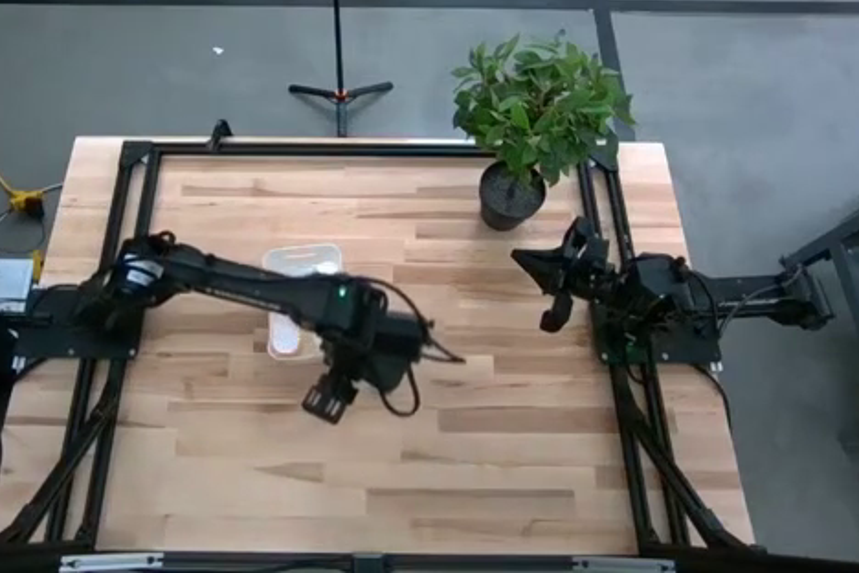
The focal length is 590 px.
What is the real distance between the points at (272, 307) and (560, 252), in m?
0.456
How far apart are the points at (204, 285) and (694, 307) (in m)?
0.689
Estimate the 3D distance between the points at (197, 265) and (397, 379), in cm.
30.7
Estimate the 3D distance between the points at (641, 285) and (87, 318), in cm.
80.5
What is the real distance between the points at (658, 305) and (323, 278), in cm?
52.6
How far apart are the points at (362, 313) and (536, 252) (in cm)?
32.7
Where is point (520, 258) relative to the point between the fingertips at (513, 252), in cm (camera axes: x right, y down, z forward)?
0.8, 0.8, -1.1
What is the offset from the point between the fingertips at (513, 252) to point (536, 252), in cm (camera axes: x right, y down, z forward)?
3.4, 0.0, -0.9
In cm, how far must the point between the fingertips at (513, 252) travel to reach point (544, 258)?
4.7
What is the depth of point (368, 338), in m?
0.704
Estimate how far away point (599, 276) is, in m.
0.807
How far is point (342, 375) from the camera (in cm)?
81.4
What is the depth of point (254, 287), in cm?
67.1
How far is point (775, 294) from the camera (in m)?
0.861
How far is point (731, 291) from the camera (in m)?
0.864
